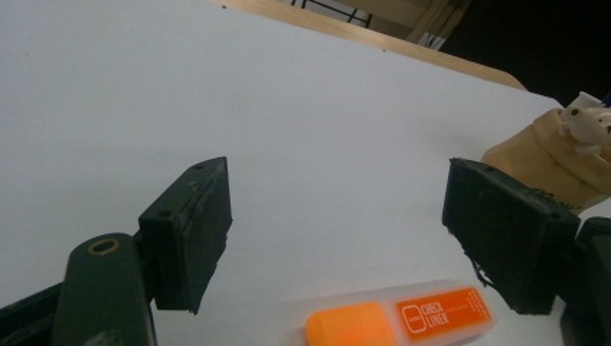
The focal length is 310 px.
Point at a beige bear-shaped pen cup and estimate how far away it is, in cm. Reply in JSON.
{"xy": [554, 156], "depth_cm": 23.0}
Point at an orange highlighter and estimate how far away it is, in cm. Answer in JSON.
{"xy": [441, 317], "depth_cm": 15.7}
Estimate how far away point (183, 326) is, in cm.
12.6
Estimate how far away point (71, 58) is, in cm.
19.3
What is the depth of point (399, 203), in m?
0.225
